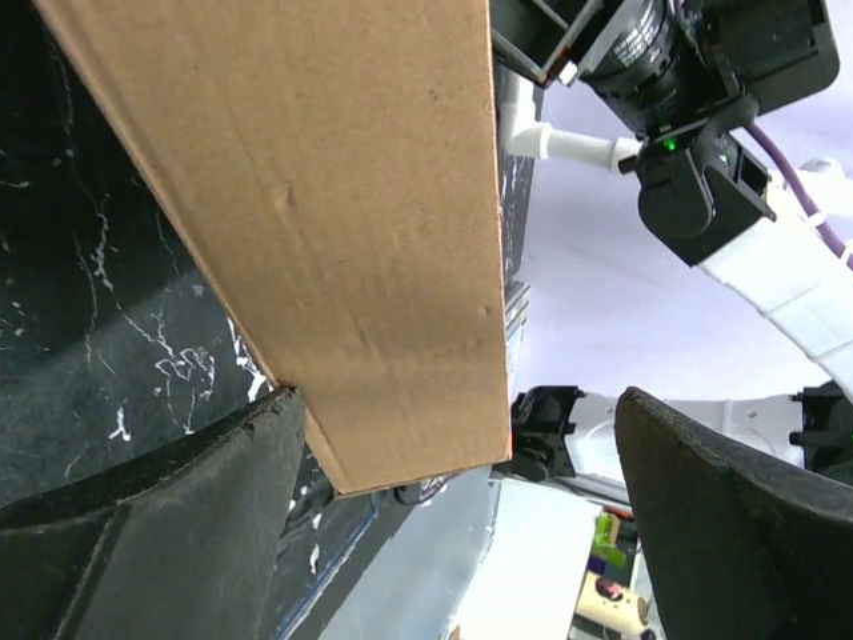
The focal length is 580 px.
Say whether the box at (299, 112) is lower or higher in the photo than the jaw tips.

Higher.

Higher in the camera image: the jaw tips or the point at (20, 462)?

The jaw tips.

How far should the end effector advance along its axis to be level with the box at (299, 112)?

Approx. 0.6 centimeters.

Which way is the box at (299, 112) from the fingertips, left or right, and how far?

2.6 centimeters left.

